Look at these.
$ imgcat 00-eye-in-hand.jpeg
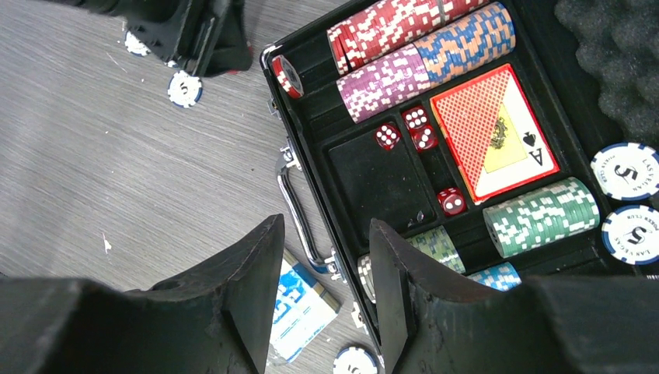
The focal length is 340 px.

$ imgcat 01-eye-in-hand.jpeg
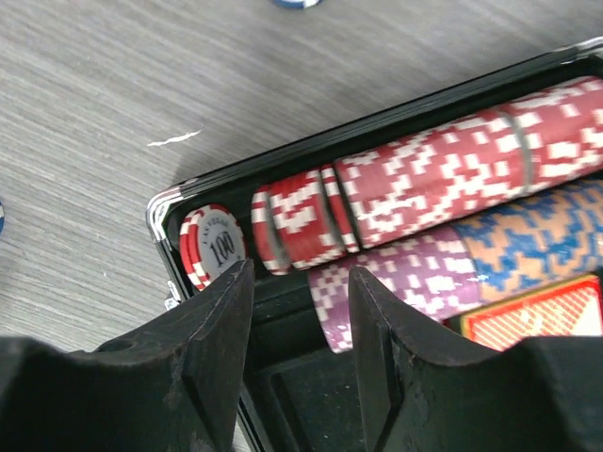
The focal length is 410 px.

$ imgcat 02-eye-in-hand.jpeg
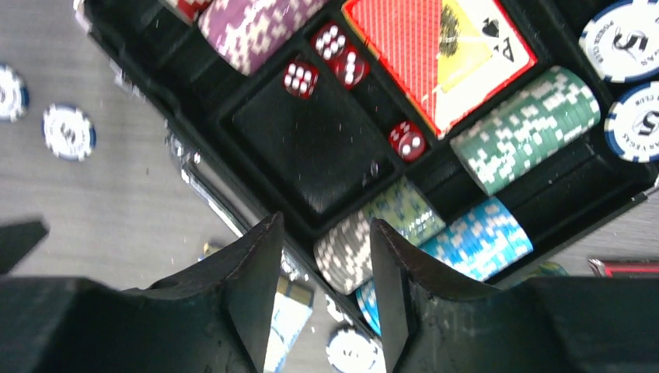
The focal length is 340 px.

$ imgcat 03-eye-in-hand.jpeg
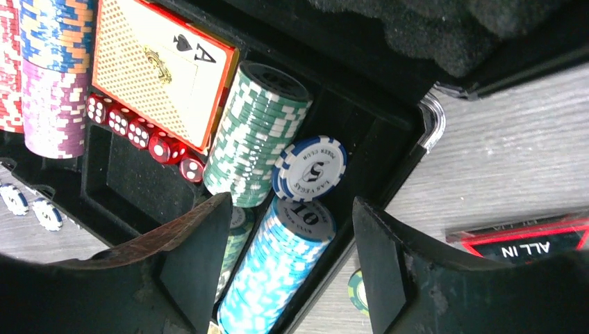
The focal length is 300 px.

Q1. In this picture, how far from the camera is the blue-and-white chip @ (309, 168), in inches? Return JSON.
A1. {"answer_in": 6.3}

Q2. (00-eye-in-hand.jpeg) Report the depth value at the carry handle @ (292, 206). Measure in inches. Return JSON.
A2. {"answer_in": 12.6}

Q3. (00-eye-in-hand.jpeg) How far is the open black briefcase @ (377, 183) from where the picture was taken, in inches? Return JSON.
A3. {"answer_in": 11.9}

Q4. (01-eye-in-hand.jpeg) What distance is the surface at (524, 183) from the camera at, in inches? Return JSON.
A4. {"answer_in": 6.3}

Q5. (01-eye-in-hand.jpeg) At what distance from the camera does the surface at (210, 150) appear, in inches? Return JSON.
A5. {"answer_in": 7.8}

